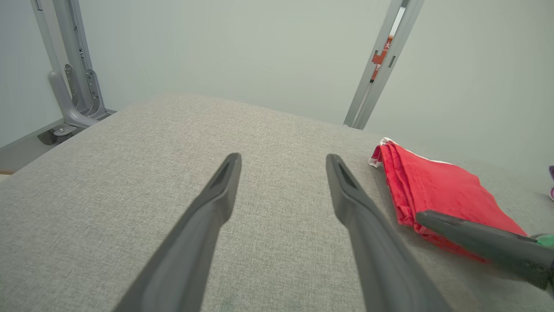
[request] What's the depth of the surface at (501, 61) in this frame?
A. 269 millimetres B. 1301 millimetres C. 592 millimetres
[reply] C. 592 millimetres
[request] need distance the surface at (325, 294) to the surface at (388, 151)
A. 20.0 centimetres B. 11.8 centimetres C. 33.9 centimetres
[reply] A. 20.0 centimetres
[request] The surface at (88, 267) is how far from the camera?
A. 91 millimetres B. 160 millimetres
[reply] B. 160 millimetres
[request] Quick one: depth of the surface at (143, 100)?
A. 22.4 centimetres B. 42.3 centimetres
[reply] B. 42.3 centimetres
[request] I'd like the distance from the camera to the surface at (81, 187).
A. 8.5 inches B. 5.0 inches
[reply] A. 8.5 inches
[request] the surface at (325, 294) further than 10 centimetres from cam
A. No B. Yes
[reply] B. Yes
